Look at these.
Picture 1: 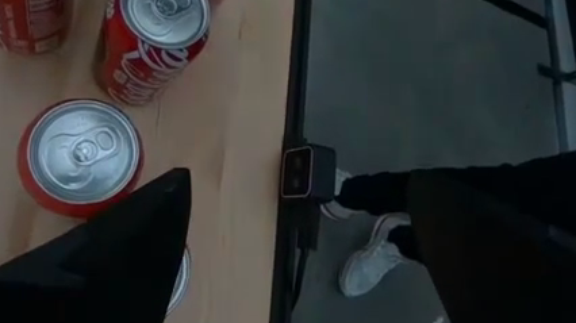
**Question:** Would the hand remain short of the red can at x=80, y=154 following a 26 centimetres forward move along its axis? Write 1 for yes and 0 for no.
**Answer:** 0

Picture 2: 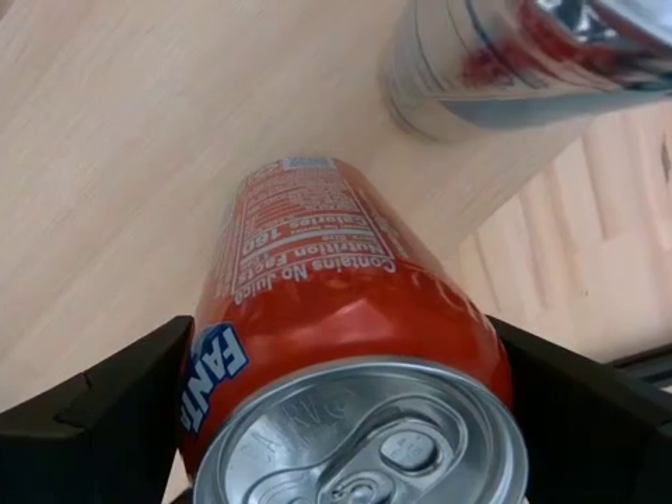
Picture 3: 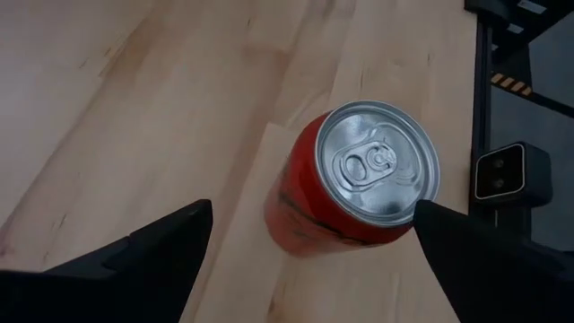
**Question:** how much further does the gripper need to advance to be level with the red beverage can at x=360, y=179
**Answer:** Around 0.8 centimetres to go.

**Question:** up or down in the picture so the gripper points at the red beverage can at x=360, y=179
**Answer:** Needs to go up.

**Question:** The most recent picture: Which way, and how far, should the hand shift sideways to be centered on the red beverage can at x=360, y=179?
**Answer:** About 1.8 centimetres to the right.

